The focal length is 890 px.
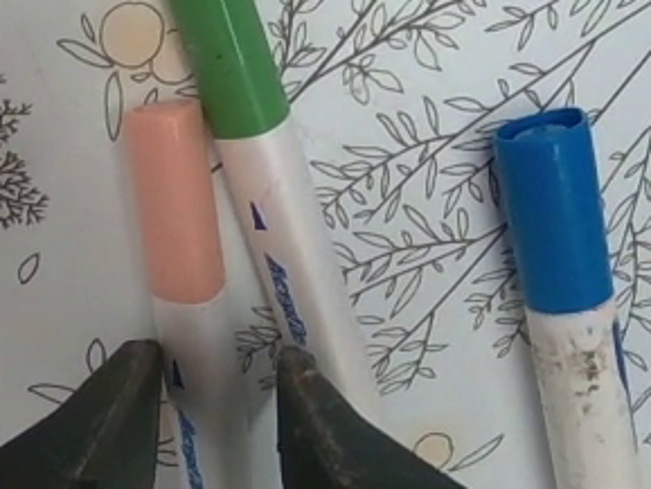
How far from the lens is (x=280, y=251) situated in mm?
142

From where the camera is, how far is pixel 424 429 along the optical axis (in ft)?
0.55

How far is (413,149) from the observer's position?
15.0cm

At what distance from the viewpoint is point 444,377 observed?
0.541ft

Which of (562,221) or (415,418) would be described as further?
(415,418)

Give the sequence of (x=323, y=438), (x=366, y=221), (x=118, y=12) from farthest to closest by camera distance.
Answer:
1. (x=366, y=221)
2. (x=118, y=12)
3. (x=323, y=438)

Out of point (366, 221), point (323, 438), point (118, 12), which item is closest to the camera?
point (323, 438)

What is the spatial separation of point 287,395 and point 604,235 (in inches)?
2.46

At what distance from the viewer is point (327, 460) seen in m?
0.09

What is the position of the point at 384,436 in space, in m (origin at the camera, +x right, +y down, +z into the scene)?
(0.006, 0.022, 0.102)

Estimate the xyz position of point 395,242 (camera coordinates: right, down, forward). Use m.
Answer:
(0.012, 0.000, 0.154)

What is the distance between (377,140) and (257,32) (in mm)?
29

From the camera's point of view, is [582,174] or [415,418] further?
[415,418]

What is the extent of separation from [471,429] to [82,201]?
3.30 inches

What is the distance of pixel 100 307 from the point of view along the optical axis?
0.473 ft

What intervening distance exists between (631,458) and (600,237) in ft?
0.14

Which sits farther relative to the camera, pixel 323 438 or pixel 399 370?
pixel 399 370

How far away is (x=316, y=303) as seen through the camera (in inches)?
5.74

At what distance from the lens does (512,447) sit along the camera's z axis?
6.81 inches

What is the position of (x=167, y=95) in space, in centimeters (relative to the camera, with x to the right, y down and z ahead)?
(-2.5, -2.3, 13.7)

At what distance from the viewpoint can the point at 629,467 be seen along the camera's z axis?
0.16 meters

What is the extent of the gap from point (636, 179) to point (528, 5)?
0.124 ft

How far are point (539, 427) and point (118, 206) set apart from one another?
0.09m
